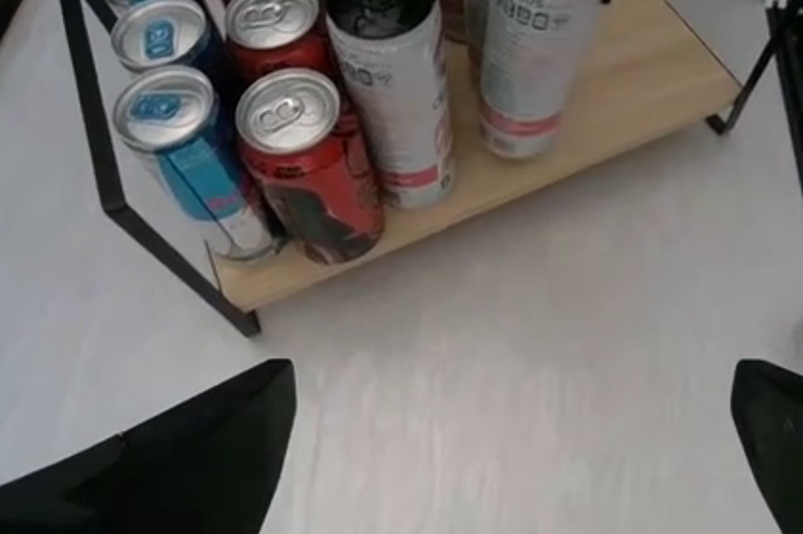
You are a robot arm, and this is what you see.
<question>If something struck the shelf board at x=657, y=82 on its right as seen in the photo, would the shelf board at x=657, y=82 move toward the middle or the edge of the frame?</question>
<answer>the middle</answer>
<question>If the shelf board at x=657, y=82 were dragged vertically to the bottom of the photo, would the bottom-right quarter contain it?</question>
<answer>yes</answer>
